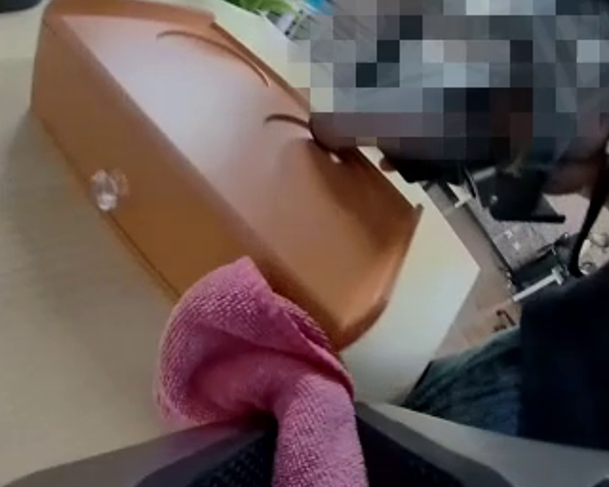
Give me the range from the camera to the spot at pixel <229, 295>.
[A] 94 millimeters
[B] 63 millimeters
A
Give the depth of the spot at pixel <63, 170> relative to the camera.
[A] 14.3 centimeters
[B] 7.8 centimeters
A
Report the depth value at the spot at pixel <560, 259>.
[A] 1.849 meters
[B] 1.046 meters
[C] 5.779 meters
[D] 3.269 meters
D
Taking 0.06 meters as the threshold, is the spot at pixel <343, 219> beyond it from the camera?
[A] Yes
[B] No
A
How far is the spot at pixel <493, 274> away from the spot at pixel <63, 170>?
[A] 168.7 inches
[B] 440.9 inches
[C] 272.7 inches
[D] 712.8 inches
A
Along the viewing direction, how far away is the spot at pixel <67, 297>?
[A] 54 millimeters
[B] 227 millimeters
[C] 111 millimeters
C
